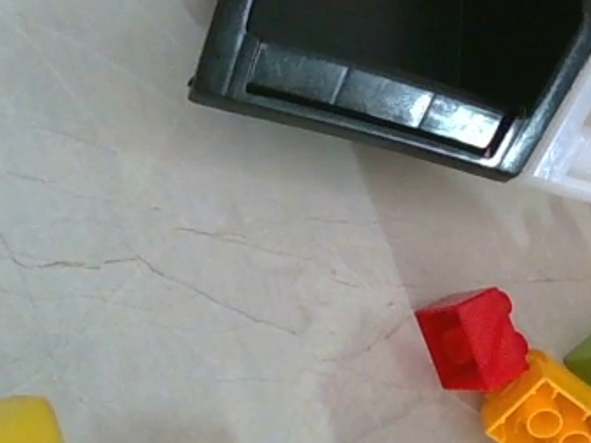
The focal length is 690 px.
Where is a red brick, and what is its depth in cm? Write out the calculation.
Pixel: (472, 340)
Edges: (459, 298), (495, 391)
Apparent span = sqrt((495 - 459)^2 + (391 - 298)^2) = 100 px
True span ≈ 3.4 cm
Distance from the camera = focal length * true span / apparent span = 690 * 3.4 / 100 = 23.5 cm
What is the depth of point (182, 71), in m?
0.247
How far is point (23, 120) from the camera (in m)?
0.219
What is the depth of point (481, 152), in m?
0.250
